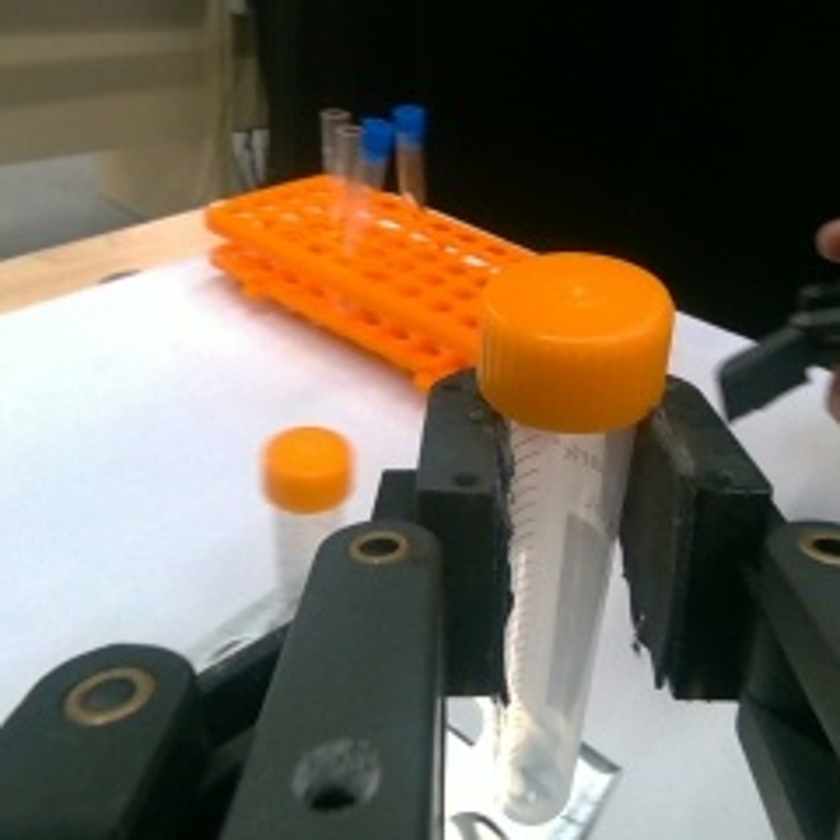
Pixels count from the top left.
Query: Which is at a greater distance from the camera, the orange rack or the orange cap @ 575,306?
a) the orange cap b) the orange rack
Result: b
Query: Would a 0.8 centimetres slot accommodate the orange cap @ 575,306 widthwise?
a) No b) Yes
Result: a
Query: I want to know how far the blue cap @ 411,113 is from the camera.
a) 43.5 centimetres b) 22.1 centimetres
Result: a
